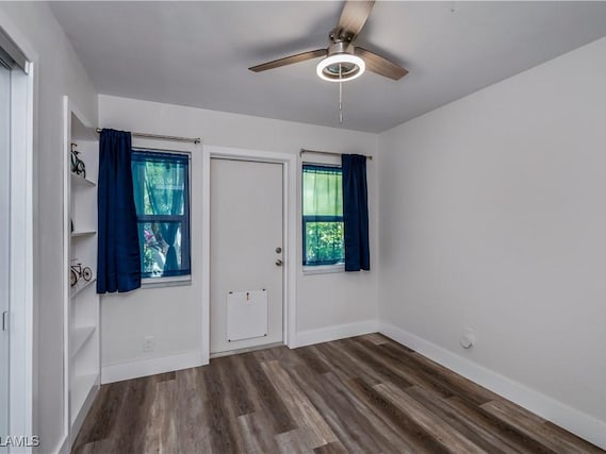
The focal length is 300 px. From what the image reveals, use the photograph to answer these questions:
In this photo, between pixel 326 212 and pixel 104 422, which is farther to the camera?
pixel 326 212

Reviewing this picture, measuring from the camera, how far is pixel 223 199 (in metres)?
3.09

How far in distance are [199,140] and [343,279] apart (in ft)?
7.12

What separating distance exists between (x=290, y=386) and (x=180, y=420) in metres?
0.85

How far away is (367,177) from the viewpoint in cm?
369

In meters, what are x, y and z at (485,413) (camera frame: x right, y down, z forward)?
(1.30, 1.33, 2.12)

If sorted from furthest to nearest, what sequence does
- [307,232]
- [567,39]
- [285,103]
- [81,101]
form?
[307,232] → [285,103] → [81,101] → [567,39]

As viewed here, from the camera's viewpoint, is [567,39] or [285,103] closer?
[567,39]

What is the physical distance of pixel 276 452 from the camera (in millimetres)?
1784

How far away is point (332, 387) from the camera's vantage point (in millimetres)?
2472

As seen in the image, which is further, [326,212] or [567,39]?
[326,212]

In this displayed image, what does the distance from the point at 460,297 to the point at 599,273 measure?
1.02m

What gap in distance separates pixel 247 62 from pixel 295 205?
1.53 m

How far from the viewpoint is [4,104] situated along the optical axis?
128 centimetres

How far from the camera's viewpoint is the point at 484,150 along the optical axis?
2.47m

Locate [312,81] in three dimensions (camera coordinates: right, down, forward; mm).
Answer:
(77, -1144, 2347)

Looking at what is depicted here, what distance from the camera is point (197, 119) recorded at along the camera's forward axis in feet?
9.48

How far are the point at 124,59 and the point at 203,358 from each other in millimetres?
2562

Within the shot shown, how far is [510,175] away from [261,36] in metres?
2.05

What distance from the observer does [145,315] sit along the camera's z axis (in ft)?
8.96

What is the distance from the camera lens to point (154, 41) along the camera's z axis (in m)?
1.86

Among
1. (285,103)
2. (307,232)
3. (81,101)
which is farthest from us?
(307,232)

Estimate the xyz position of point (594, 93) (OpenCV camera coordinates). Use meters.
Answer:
(1.79, -0.82, 1.82)
